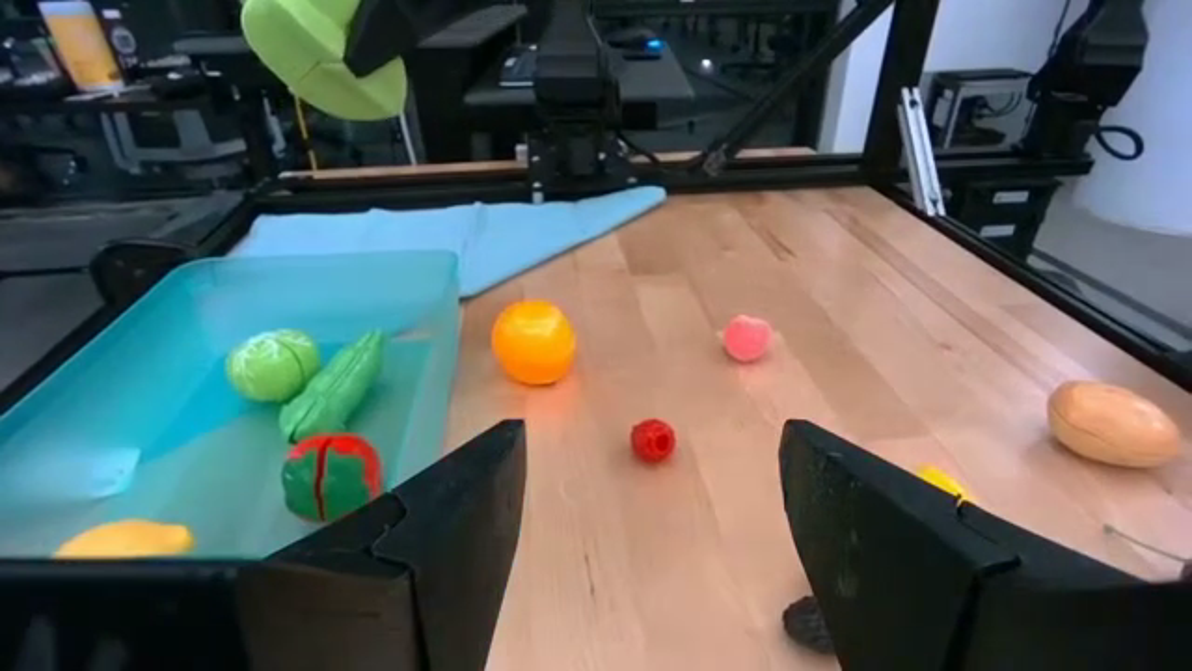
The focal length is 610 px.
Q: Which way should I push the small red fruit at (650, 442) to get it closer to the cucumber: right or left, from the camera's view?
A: left
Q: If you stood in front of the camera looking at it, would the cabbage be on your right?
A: yes
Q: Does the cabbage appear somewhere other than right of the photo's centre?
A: yes
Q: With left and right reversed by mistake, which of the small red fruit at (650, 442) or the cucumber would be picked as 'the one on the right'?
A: the cucumber
